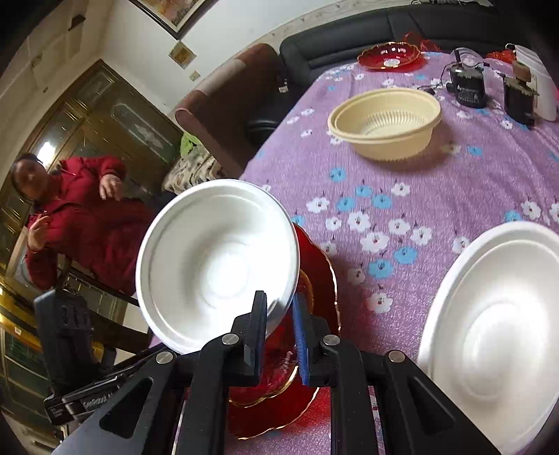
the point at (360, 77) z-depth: 14 inches
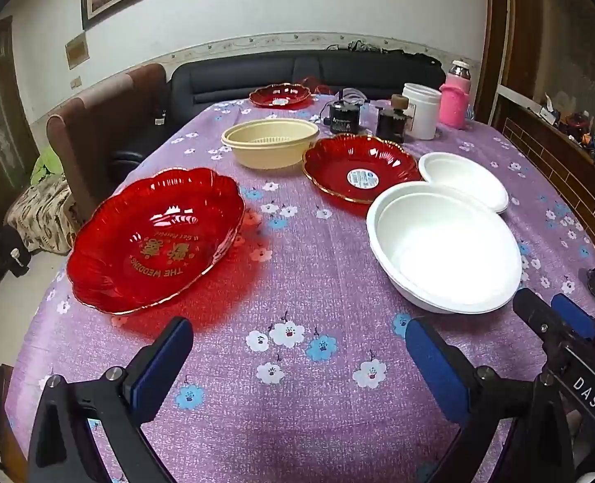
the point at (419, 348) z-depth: 4 inches
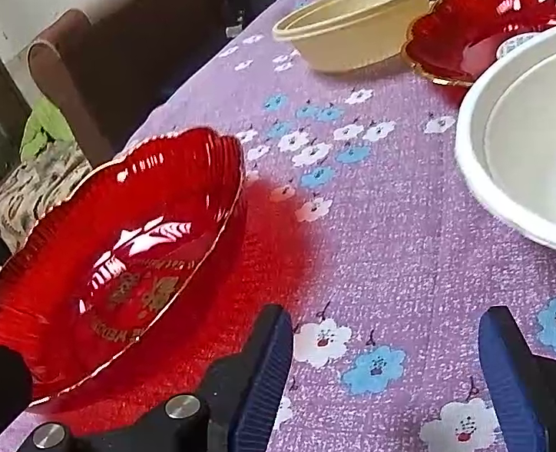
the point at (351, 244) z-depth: 9 inches
